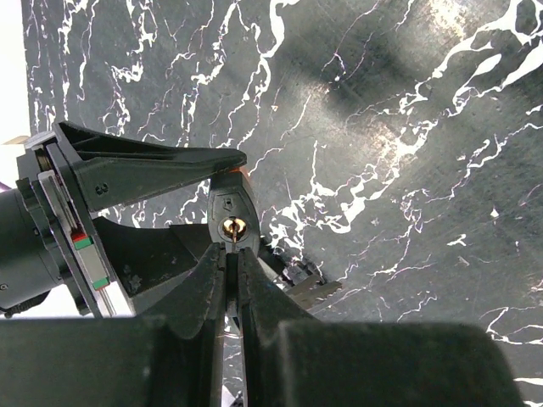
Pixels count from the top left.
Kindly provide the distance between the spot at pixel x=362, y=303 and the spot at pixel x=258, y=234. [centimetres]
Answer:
Roughly 23.4 centimetres
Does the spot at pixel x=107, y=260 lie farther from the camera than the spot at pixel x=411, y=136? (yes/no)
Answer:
No
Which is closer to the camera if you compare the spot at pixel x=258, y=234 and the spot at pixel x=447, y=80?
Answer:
The spot at pixel x=258, y=234
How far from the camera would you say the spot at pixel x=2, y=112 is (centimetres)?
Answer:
Roughly 65.0 centimetres
